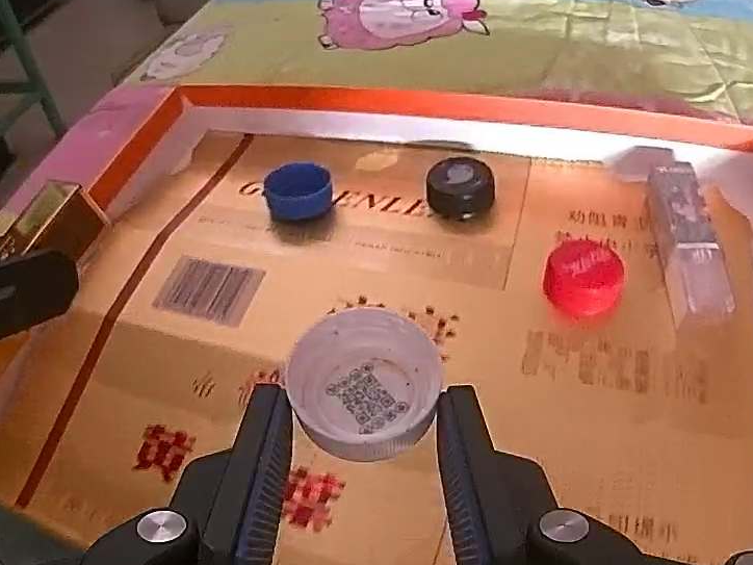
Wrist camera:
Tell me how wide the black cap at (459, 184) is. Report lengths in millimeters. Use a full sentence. From the image, the width of the black cap at (459, 184) is estimated at 29 millimeters.
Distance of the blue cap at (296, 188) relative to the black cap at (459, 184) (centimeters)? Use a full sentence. The distance from the black cap at (459, 184) to the blue cap at (296, 188) is 7.2 centimeters.
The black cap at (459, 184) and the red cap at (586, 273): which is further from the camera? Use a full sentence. Comparing the black cap at (459, 184) with the red cap at (586, 273), the object at greater depth is the black cap.
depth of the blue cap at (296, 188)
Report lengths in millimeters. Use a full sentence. Measured from the camera, the blue cap at (296, 188) is 286 millimeters away.
